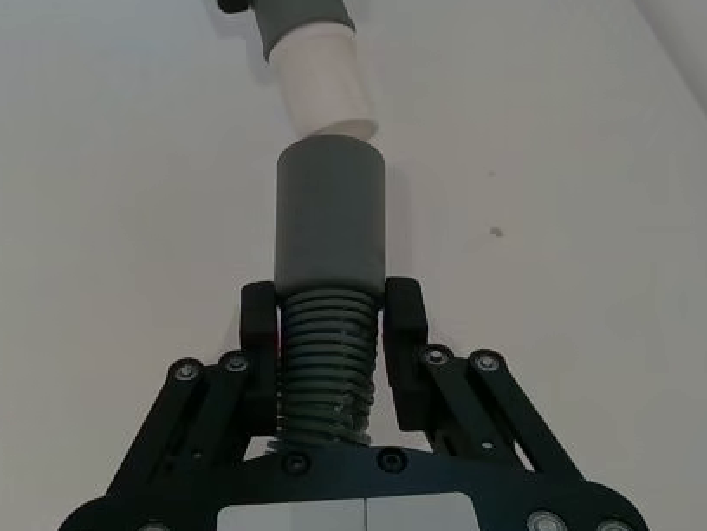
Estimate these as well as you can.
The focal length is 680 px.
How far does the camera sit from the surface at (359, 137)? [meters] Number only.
0.168
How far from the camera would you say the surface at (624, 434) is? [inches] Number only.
10.1
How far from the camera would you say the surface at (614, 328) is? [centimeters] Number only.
27.0
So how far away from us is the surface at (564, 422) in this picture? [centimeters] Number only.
25.2
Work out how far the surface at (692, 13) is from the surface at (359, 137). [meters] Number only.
0.268
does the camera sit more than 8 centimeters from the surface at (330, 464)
yes
